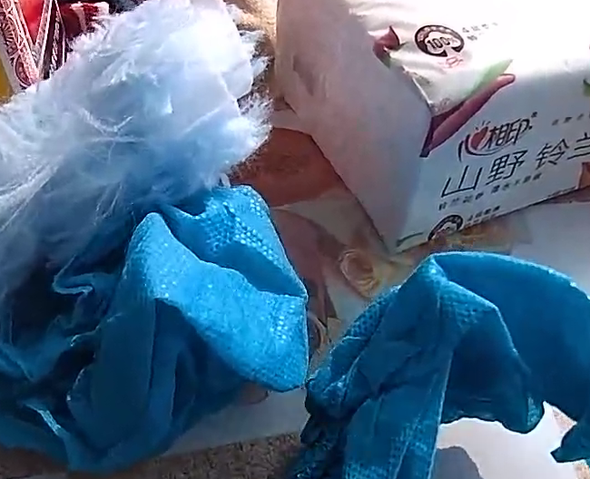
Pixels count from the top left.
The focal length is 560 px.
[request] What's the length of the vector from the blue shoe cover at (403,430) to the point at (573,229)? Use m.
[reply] 0.121 metres
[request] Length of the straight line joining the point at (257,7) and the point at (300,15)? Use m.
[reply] 0.043 metres
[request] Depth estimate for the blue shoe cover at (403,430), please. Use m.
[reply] 0.094 metres
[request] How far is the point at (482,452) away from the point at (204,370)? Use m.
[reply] 0.073 metres
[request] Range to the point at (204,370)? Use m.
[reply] 0.114 metres
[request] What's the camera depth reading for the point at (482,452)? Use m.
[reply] 0.128 metres
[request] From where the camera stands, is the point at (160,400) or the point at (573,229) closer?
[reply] The point at (160,400)
